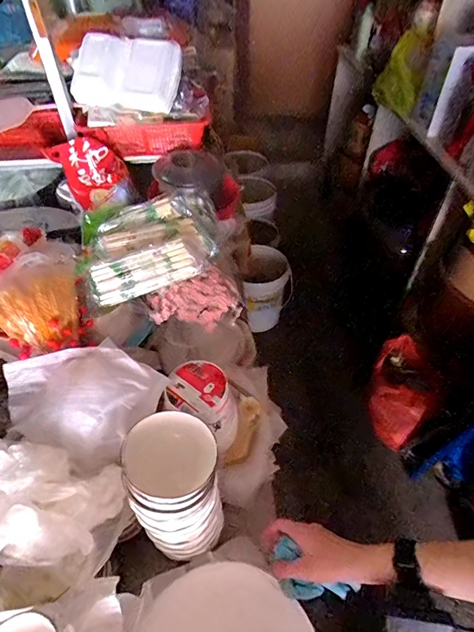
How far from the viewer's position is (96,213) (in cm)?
99.5

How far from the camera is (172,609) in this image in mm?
552

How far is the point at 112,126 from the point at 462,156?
123.1 cm

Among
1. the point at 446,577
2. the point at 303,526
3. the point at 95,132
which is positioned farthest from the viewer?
the point at 95,132

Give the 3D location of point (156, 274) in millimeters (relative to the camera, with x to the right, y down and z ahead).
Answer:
(-156, -80, 754)

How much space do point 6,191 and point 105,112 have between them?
0.52 metres

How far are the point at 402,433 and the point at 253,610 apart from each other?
118.8 centimetres

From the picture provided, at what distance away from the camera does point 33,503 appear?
0.51 m

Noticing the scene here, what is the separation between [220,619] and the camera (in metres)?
0.56

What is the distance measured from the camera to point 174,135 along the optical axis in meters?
1.00

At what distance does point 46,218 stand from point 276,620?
44.46 inches

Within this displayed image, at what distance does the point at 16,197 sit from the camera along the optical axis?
1241 mm

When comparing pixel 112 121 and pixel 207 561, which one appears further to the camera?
pixel 112 121

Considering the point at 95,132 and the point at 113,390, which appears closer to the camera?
the point at 113,390

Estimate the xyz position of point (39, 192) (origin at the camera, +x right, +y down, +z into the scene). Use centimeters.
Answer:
(-62.3, -39.0, 122.4)

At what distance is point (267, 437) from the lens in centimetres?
74.2

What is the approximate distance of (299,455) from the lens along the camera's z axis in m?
1.60

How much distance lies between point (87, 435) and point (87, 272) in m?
0.31

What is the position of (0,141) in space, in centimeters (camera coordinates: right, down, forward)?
(-63.8, -47.0, 104.7)

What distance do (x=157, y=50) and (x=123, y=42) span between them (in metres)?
0.09

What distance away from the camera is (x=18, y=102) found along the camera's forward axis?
0.99 meters

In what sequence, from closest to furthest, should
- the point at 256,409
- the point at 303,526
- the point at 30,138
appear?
the point at 303,526
the point at 256,409
the point at 30,138

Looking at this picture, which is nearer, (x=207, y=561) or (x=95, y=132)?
(x=207, y=561)
